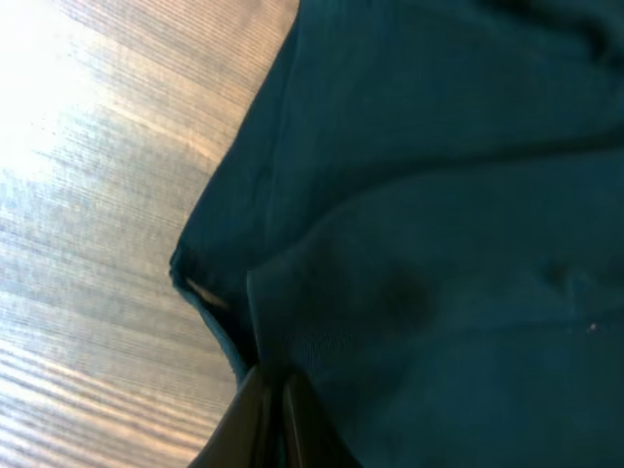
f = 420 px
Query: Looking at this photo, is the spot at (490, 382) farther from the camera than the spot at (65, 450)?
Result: yes
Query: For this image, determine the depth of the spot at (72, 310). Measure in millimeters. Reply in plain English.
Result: The distance between the camera and the spot at (72, 310) comes out to 202 millimeters.
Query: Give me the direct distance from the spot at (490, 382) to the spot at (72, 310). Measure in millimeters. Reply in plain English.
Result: The real-world distance between the spot at (490, 382) and the spot at (72, 310) is approximately 252 millimeters.
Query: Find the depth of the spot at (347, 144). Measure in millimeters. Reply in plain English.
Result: The camera depth at the spot at (347, 144) is 242 millimeters.
